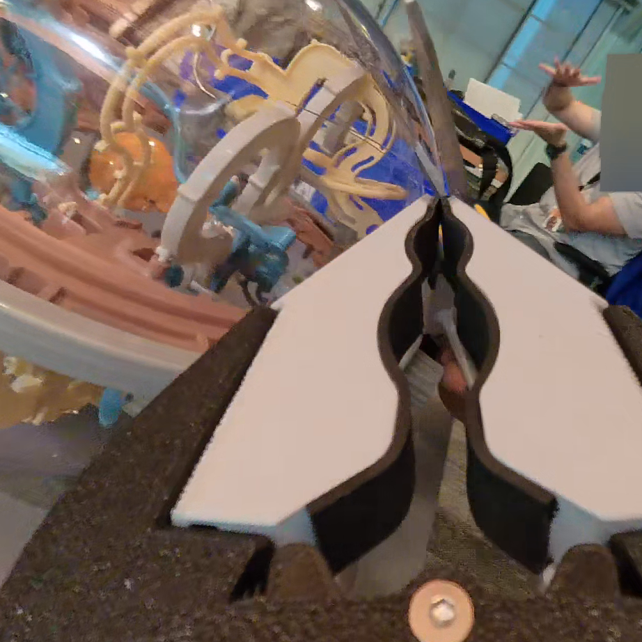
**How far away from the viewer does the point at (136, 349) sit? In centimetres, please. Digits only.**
12.8

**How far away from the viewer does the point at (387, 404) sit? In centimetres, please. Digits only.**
8.0

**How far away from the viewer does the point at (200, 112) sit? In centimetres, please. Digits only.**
13.7

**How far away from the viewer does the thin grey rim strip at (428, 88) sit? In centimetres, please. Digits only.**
15.1

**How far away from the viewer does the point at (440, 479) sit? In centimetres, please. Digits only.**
32.7

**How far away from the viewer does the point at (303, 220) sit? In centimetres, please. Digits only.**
14.3

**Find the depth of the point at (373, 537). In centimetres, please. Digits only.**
7.8

